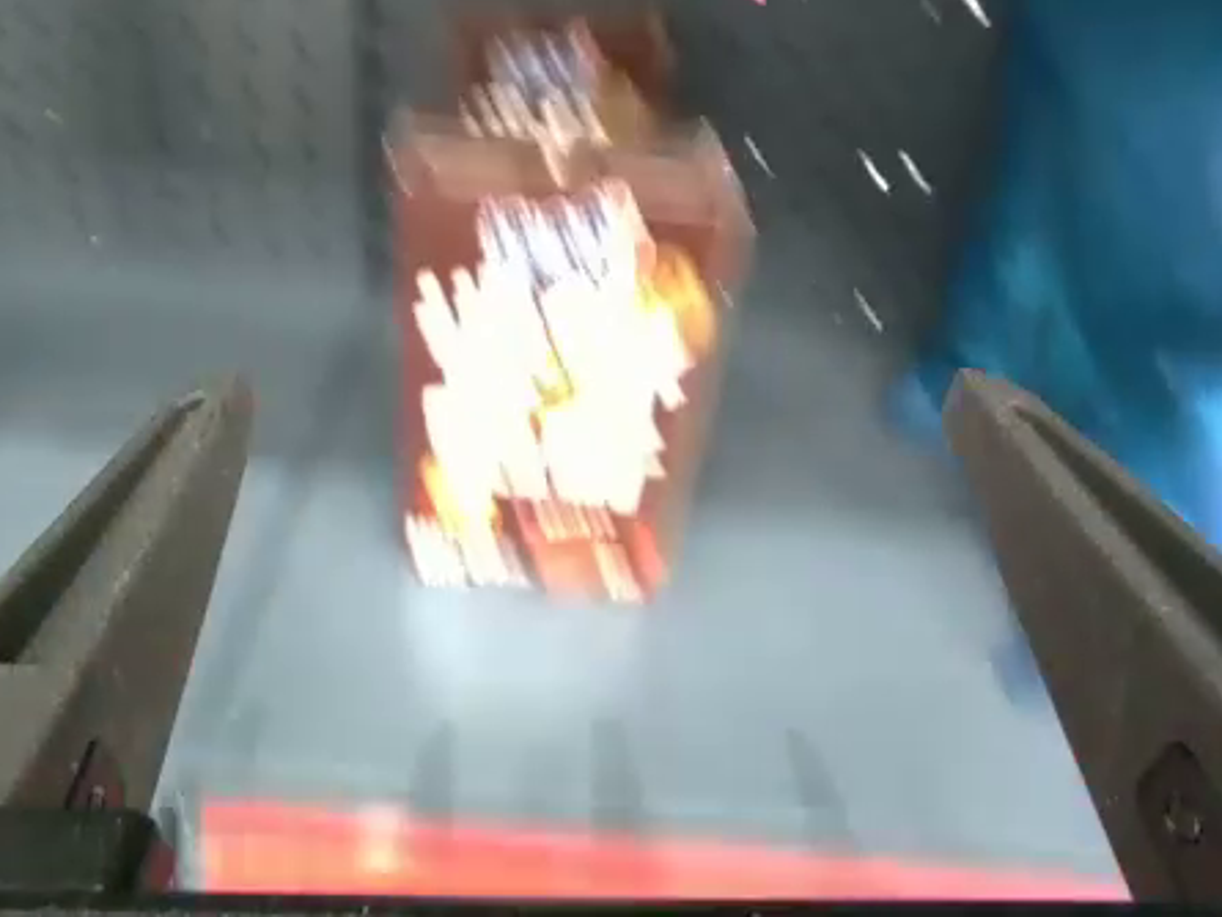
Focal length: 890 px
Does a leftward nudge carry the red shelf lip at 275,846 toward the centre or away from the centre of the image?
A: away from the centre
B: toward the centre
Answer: A
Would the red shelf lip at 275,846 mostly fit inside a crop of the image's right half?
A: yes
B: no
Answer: B
